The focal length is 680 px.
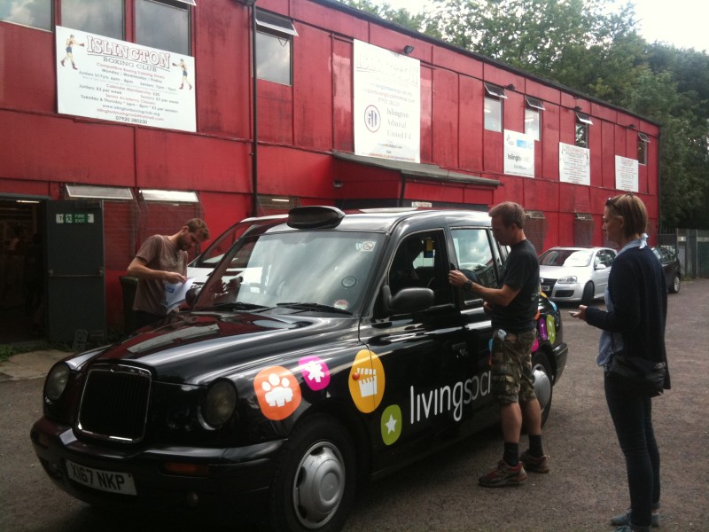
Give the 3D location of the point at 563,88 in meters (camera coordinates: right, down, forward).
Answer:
(7.85, -6.69, 25.70)

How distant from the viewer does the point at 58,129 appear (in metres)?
11.3

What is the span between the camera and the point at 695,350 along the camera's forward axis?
10273 millimetres

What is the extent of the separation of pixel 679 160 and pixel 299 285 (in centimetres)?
3516

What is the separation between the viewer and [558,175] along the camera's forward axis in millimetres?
25641

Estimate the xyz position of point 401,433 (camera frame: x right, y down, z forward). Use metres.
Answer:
(0.28, 0.98, 4.01)

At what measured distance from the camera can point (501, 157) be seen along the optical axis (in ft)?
73.7

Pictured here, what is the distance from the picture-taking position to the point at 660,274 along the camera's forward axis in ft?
11.9

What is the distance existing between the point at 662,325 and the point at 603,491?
1.41 metres

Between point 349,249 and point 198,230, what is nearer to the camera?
point 349,249

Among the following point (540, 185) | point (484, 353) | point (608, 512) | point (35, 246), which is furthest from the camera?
point (540, 185)

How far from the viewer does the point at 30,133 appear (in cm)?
1096

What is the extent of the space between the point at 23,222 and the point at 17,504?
13765 millimetres

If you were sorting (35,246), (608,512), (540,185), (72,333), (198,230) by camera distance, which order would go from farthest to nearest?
1. (540,185)
2. (35,246)
3. (72,333)
4. (198,230)
5. (608,512)

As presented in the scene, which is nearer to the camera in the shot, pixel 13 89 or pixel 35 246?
pixel 13 89

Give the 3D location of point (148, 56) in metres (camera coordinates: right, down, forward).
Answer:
(-3.80, -3.86, 12.59)

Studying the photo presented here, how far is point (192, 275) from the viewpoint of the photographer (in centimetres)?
989

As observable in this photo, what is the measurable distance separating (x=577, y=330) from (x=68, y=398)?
10.8 m

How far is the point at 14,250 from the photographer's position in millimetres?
15672

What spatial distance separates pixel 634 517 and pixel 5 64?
10.9 meters

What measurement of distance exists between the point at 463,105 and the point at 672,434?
16206 mm

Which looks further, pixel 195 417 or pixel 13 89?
pixel 13 89

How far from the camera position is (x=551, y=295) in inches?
648
